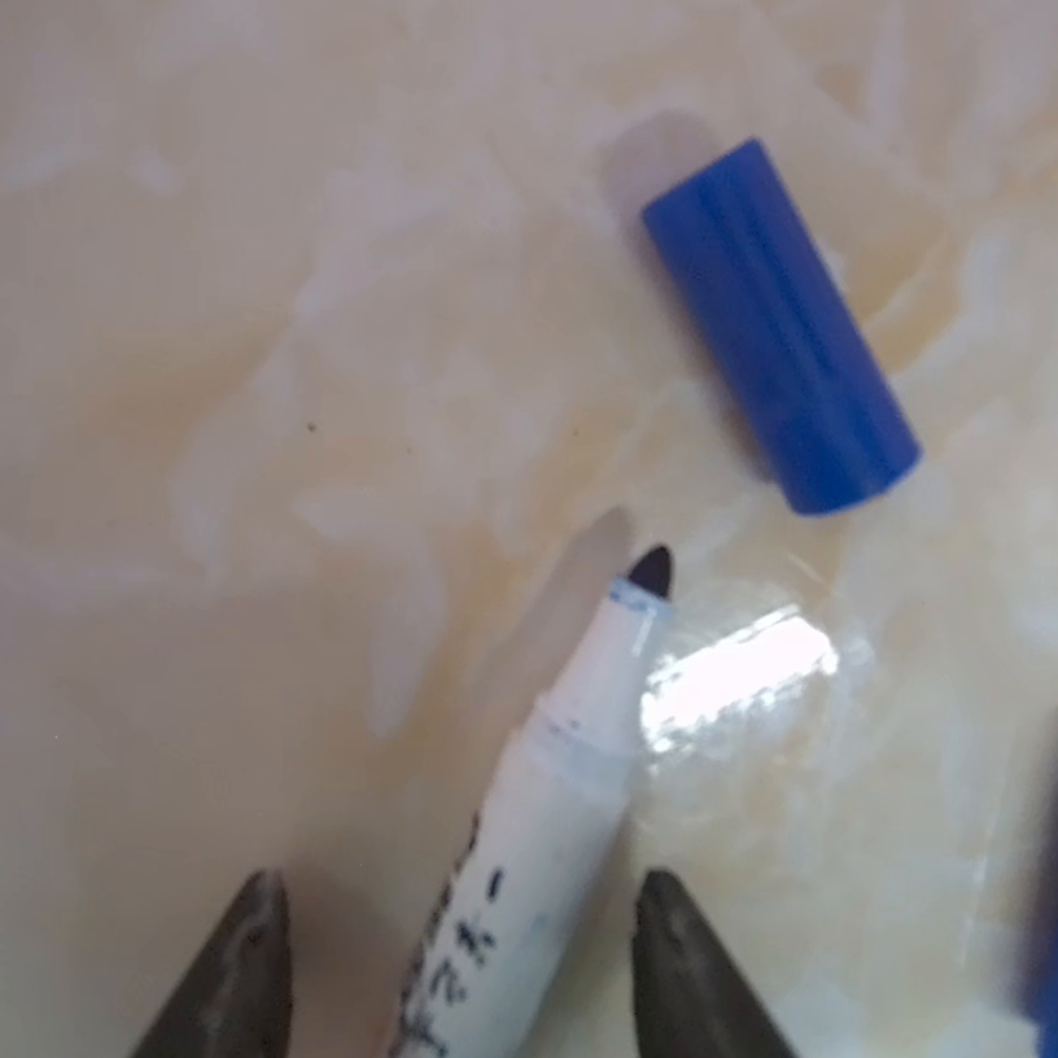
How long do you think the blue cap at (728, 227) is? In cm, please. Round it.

3 cm

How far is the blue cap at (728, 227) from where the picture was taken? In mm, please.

85 mm

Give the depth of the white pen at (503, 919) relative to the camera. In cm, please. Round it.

9 cm

